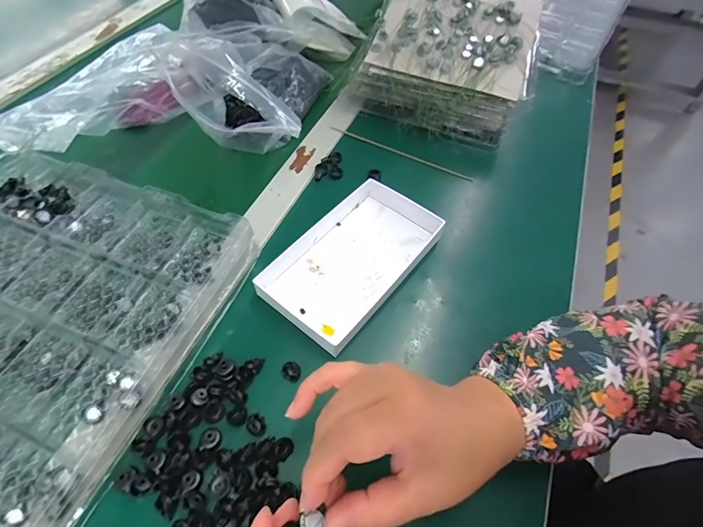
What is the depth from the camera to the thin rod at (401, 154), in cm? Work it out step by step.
Edges: (330, 127), (473, 180)
Real size across the view ≈ 19.2 cm
Size in pixels = sqrt((473 - 330)^2 + (180 - 127)^2) = 153 px
Focal length ≈ 380 px
Distance from the camera = focal length * real size / size in pixels = 380 * 19.2 / 153 = 47.7 cm
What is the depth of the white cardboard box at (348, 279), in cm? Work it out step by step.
Edges: (403, 195), (291, 321)
Real size across the view ≈ 16.8 cm
Size in pixels = sqrt((403 - 291)^2 + (321 - 195)^2) = 169 px
Distance from the camera = focal length * real size / size in pixels = 380 * 16.8 / 169 = 37.8 cm
